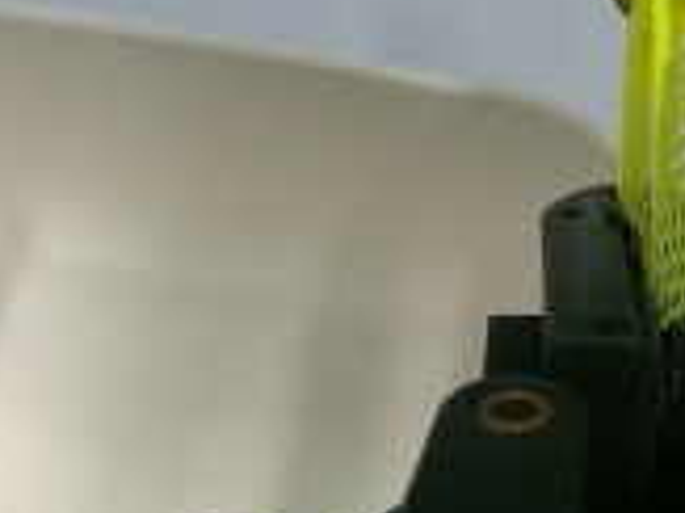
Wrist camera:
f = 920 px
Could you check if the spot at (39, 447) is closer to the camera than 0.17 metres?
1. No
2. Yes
1
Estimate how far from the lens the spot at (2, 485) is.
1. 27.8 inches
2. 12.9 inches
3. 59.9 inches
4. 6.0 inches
2
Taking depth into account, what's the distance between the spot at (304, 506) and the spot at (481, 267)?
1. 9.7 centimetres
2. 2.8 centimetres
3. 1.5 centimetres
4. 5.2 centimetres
1
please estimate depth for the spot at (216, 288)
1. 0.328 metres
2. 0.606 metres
1
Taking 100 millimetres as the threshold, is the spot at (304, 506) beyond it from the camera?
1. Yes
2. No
1
